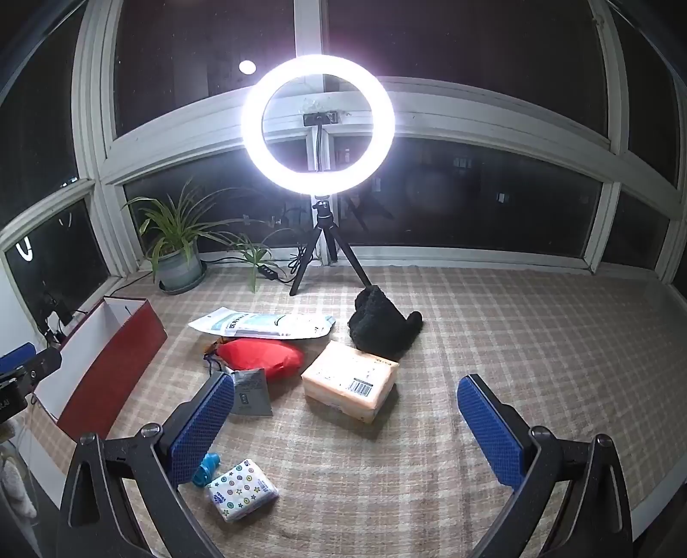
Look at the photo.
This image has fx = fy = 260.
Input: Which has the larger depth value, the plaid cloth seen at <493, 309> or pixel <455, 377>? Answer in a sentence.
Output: Between the plaid cloth seen at <493, 309> and pixel <455, 377>, the greater distance from the camera belongs to the plaid cloth seen at <493, 309>.
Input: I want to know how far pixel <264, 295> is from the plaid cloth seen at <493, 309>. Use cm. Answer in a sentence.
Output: Taking depth into account, pixel <264, 295> and the plaid cloth seen at <493, 309> are 50 centimetres apart.
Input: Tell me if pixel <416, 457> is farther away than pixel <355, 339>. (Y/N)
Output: N
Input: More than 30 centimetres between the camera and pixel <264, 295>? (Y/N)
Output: Y
